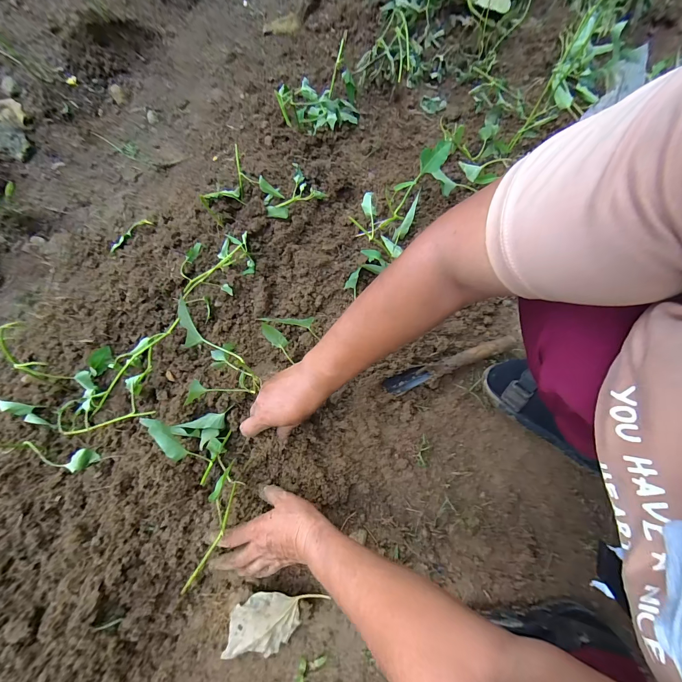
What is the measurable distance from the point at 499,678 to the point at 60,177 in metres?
1.177

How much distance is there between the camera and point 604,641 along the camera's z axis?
393mm

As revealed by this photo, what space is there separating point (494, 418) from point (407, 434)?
15.4 cm

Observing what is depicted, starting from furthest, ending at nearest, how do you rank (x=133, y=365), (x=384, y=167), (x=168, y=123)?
1. (x=168, y=123)
2. (x=384, y=167)
3. (x=133, y=365)

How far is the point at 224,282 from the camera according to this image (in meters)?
0.548

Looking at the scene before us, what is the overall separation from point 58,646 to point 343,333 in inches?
21.55

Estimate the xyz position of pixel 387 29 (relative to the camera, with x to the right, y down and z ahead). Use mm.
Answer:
(106, -715, 713)

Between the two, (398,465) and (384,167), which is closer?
(398,465)

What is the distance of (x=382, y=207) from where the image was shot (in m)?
0.590

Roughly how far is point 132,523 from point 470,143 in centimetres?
91.6

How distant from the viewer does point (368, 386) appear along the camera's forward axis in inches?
19.64

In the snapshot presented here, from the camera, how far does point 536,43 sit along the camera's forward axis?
2.479 feet

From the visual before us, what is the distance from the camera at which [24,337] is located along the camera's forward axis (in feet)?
2.012

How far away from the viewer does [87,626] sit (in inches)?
14.77

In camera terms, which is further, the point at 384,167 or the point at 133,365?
the point at 384,167

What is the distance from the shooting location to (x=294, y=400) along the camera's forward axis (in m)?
0.373

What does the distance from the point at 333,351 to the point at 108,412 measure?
422 mm

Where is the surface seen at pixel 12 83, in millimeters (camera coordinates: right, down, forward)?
(-887, -696, 839)

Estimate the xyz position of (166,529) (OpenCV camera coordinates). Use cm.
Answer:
(-24.5, 26.4, 43.7)

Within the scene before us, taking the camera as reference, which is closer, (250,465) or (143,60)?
(250,465)

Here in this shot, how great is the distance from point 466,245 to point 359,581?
1.011ft

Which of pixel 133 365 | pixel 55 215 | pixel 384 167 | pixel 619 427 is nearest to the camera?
pixel 619 427

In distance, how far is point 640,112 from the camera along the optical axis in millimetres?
154
